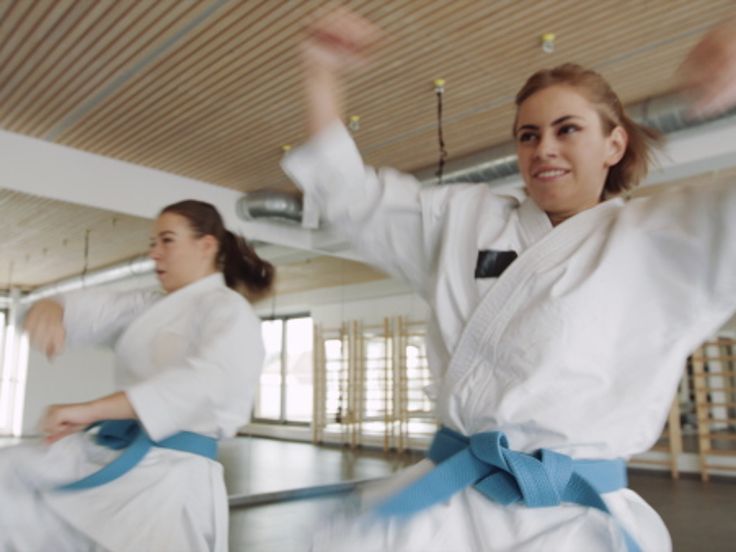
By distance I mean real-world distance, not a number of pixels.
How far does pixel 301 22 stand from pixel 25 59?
1742 mm

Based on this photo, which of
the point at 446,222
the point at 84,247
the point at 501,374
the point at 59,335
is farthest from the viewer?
the point at 84,247

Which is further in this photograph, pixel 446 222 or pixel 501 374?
pixel 446 222

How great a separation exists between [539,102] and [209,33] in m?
3.00

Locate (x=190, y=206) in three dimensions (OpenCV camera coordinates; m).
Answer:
(-0.59, -0.23, 2.06)

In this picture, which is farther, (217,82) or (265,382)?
(265,382)

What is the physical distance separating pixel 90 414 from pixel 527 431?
1002 mm

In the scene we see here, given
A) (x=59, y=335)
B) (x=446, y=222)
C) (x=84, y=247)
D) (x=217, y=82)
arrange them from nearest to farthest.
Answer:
(x=446, y=222)
(x=59, y=335)
(x=217, y=82)
(x=84, y=247)

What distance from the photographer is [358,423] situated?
20.4 ft

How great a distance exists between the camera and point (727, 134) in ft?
15.6

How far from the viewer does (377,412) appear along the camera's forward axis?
6.20 m

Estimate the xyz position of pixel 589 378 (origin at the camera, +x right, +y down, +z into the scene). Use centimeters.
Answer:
(29, 13, 84)

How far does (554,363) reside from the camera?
0.83 meters

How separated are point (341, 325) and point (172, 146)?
7.84ft

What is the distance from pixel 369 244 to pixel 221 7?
109 inches

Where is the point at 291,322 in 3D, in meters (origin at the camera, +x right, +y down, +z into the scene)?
(-0.77, 0.47, 6.27)

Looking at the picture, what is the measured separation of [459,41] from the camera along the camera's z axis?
3680 mm

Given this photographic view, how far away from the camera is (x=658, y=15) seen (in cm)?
351

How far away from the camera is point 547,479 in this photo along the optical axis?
2.65 ft

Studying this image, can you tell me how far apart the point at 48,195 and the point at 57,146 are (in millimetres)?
453

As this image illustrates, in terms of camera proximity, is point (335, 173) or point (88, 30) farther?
point (88, 30)

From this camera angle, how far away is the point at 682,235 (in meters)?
0.86

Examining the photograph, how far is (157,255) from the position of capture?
2.00m
